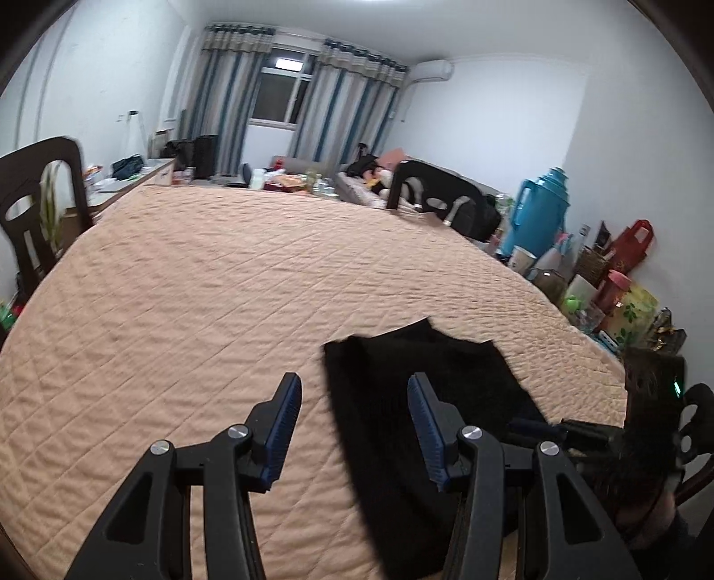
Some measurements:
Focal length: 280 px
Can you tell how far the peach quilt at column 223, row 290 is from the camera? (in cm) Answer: ~27.1 cm.
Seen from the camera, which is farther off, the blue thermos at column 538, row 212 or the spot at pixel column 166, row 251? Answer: The blue thermos at column 538, row 212.
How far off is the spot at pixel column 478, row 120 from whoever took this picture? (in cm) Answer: ~228.3 cm.
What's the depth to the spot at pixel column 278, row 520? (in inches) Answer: ~4.7 in.
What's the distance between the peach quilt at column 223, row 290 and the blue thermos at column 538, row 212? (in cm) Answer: ~84.7 cm.
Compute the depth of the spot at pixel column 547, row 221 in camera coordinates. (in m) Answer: ~0.645 m.
